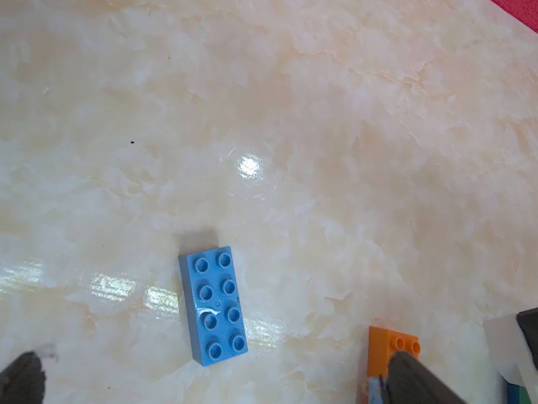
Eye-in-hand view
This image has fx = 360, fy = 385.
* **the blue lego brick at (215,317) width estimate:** 35 mm
